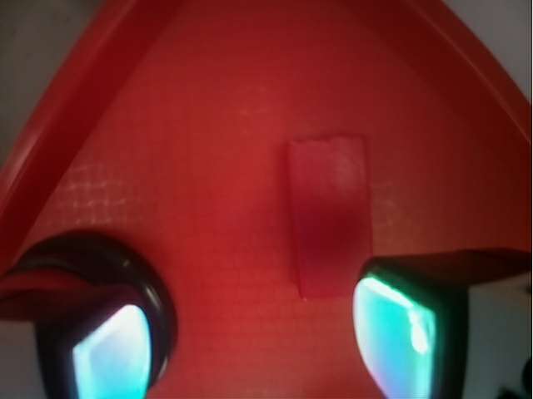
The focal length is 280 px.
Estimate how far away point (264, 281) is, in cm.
12.0
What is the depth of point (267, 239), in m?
0.12
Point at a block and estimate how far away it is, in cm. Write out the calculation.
Location: (329, 214)
Edges: (323, 139), (339, 296)
Span in pixels = √((339 − 323)² + (296 − 139)²) = 158 px
Physical span ≈ 6.0 cm
Depth = focal length × physical span / span in pixels = 280 × 6.0 / 158 = 10.6 cm
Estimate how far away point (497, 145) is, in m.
0.10
